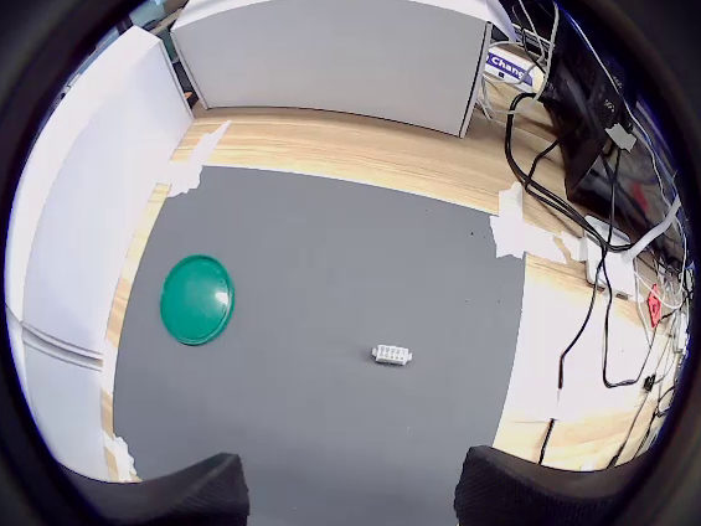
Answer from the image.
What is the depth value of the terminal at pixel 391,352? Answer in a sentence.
The depth is 26.1 centimeters.
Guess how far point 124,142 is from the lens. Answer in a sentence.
Point 124,142 sits about 26.6 centimeters away.
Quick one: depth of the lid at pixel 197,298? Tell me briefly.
Roughly 30.3 centimeters from the viewpoint.
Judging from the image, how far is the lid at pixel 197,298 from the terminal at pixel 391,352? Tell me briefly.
Just about 18.3 centimeters.
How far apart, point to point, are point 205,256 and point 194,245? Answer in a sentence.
The distance is about 2.7 centimeters.
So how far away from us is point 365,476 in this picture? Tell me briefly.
Roughly 24.1 centimeters from the viewpoint.
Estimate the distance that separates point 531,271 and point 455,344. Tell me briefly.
10.8 centimeters
